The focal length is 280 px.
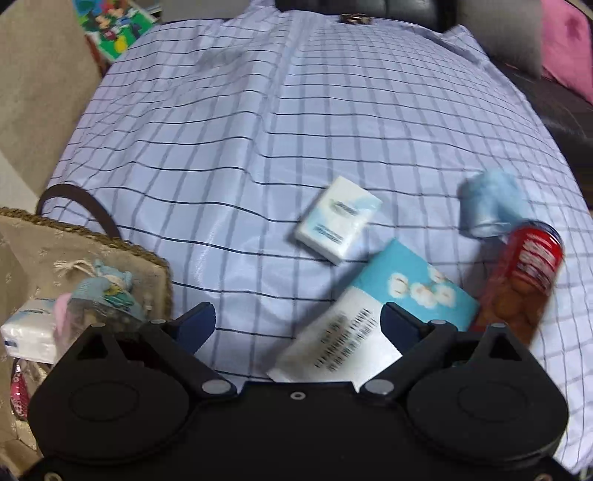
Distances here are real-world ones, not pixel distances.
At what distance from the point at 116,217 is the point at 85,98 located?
441 millimetres

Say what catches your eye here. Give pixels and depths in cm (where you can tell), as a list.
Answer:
- colourful box (111, 26)
- crumpled light blue cloth (489, 207): 24.8 cm
- white tissue pack (338, 225): 24.7 cm
- red snack can (526, 273): 17.6 cm
- woven basket (111, 242): 16.2 cm

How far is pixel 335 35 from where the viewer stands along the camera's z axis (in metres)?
0.51

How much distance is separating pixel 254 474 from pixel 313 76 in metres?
0.46

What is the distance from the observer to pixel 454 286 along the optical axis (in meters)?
0.20

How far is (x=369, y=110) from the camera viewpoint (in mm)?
341

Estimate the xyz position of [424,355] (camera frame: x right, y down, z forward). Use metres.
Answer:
(0.037, 0.033, 0.070)

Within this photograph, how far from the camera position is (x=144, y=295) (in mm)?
164

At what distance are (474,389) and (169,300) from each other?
0.18 m

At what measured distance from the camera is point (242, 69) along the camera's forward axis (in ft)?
1.09

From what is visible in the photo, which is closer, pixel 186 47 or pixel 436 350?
pixel 436 350

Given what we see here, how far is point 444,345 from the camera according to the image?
74 mm

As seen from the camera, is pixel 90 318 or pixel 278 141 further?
pixel 278 141

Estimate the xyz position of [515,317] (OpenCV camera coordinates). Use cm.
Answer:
(17.3, 6.1, 16.4)

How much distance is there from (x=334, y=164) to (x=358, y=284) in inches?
5.96

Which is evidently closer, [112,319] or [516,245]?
[112,319]

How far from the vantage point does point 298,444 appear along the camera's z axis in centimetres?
4.2

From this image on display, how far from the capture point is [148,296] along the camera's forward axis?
165 millimetres
